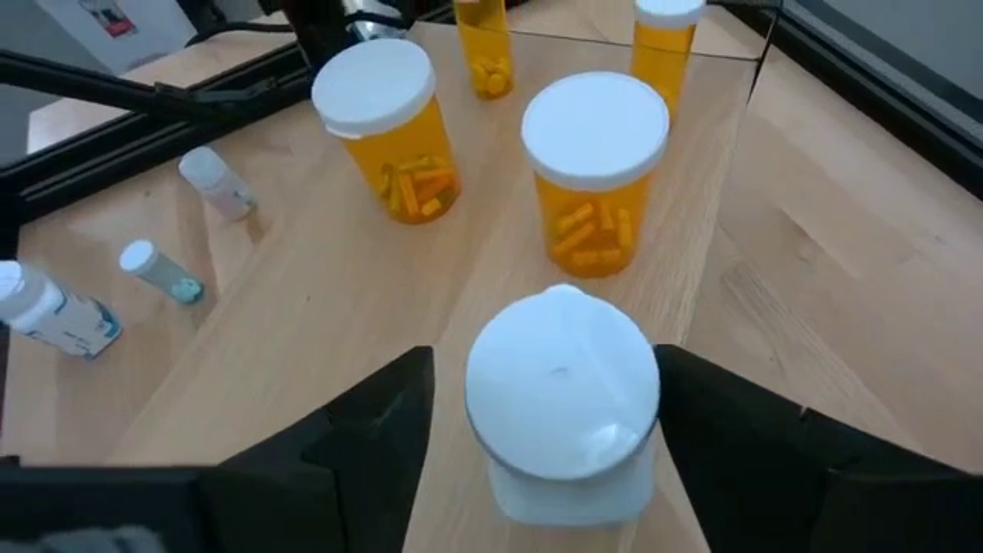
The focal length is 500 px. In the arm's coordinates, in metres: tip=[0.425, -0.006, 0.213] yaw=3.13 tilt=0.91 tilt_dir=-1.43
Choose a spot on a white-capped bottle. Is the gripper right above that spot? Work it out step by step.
White-capped bottle: at (561, 403)
Going straight down, the gripper lands at: (541, 363)
Offset right in the picture ≈ 0.004 m
Offset up in the picture ≈ -0.012 m
Picture right, in the arm's axes = (cos(yaw), sin(yaw)) = (cos(3.13), sin(3.13)) = (-1.000, 0.012)
Picture up, in the arm's axes = (-sin(yaw), cos(yaw)) = (-0.012, -1.000)
Move = offset right × picture right + offset up × picture up = 0.004 × (-1.000, 0.012) + (-0.012) × (-0.012, -1.000) = (-0.004, 0.012) m
Target = tip + move = (0.425, -0.006) + (-0.004, 0.012) = (0.421, 0.006) m
Distance to move = √((-0.004)² + 0.012²) = 0.013 m
Lined up (within 0.02 m)? 0.013 < 0.02, so yes
